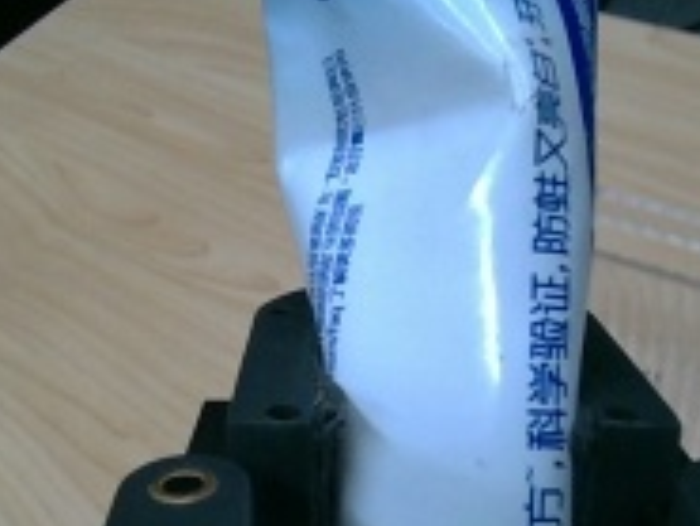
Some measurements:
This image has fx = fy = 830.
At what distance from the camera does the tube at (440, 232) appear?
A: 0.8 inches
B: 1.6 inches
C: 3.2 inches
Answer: C: 3.2 inches
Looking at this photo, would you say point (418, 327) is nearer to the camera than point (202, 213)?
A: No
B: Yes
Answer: B: Yes
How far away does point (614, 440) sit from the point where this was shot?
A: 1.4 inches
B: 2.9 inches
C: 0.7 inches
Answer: B: 2.9 inches
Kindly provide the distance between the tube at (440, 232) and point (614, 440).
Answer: 1.0 inches
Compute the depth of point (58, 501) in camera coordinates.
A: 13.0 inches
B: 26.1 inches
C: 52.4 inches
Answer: A: 13.0 inches
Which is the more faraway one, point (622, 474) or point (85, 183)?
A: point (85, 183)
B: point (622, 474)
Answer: A: point (85, 183)
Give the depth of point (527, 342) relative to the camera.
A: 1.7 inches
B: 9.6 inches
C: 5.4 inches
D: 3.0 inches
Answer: D: 3.0 inches
